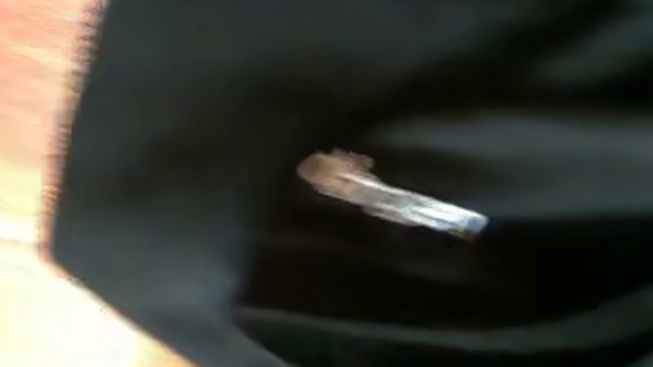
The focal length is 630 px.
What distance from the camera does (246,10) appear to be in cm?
13.1

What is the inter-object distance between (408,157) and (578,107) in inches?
1.58

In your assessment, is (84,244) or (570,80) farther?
(84,244)

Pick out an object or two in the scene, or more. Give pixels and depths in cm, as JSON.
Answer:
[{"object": "white label", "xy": [389, 194], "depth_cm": 15.9}]

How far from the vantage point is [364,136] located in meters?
0.15

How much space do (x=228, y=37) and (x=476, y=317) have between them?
0.349ft

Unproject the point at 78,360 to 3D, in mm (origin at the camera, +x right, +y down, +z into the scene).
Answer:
(-92, 66, 239)

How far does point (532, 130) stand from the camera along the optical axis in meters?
0.14

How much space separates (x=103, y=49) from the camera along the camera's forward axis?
0.14 metres

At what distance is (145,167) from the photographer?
165mm

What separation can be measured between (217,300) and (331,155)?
0.206ft

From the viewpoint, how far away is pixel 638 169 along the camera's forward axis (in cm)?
14.3

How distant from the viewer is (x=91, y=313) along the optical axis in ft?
0.71

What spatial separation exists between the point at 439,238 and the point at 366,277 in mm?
25

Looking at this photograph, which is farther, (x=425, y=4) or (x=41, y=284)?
(x=41, y=284)

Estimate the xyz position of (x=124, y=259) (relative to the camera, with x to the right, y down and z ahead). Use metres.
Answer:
(-0.059, 0.022, 0.187)

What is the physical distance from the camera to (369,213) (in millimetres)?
165
